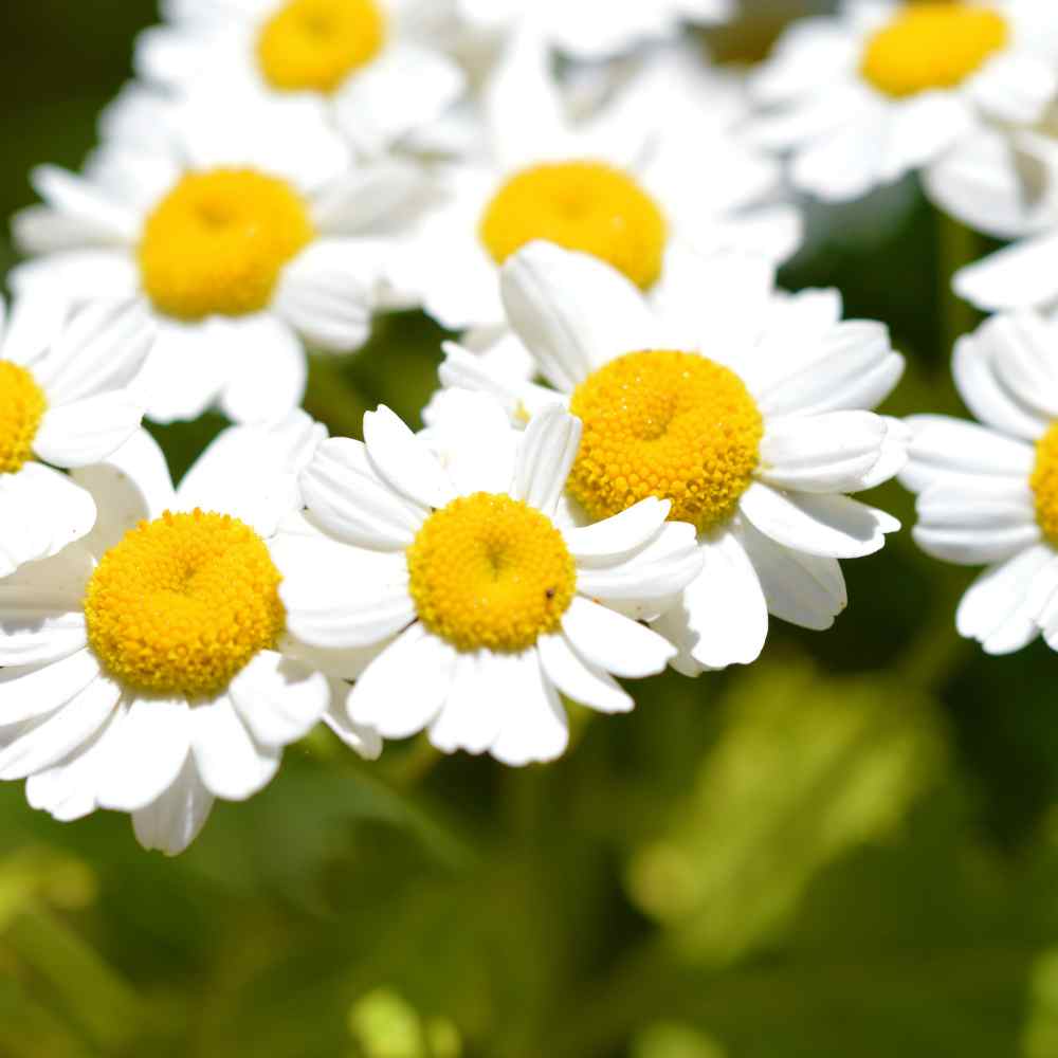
Find the depth of the daisy flower at pixel <711, 426>. I need it in m. Format: JSON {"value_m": 0.088}
Find the depth of the white petal at pixel <817, 522>. I need it in m. Format: JSON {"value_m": 0.088}
Find the depth of the yellow disc floret at pixel <184, 605>. I need it in m. Format: JSON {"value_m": 0.085}
Find the depth of the surface at <72, 383>. I need it in m. Format: JSON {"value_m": 0.094}
Find the depth of the surface at <342, 860>. I need it in m. Format: JSON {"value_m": 0.112}
Find the depth of the surface at <992, 511>. I need it in m. Format: JSON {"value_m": 0.092}
What's the depth to the surface at <254, 297>, in m? Format: JSON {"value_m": 0.105}
